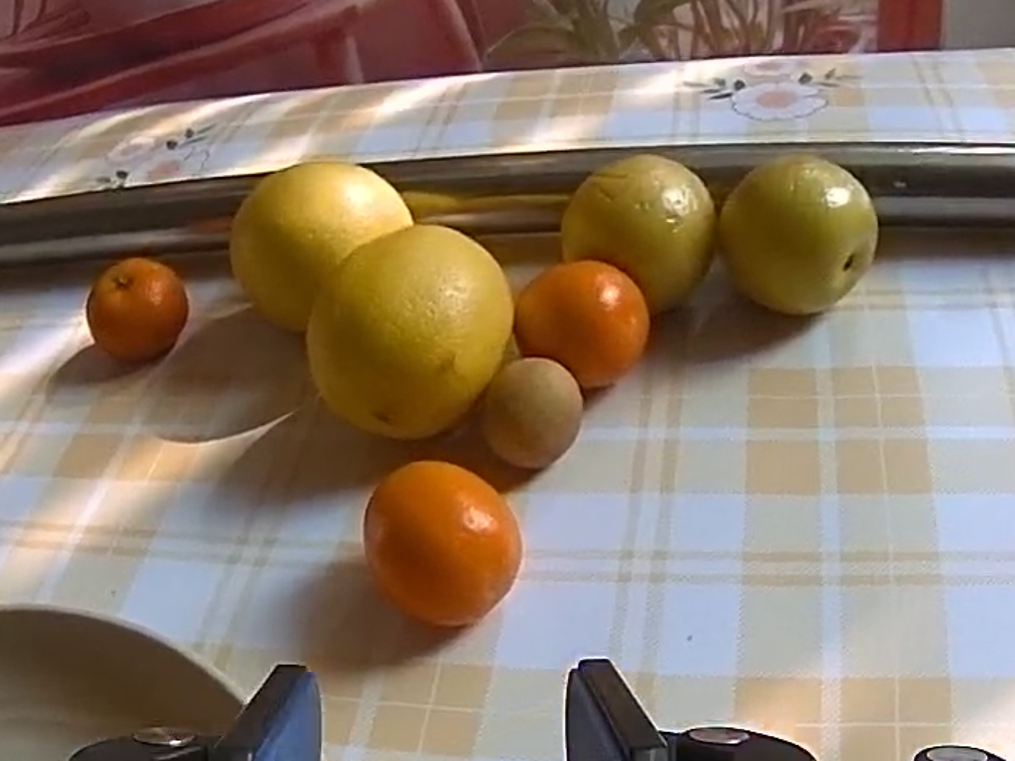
<question>A list of the two items meant to run from left to right was accidentally written right to left. Which item heads that mistaken list, the small mandarin at <139, 310> or the small brown fruit at <533, 412>?
A: the small mandarin B: the small brown fruit</question>
<answer>B</answer>
<question>Someone sees this photo directly on a screen. Which half, right or left, should they look at to find the small mandarin at <139, 310>?
A: right B: left</question>
<answer>B</answer>
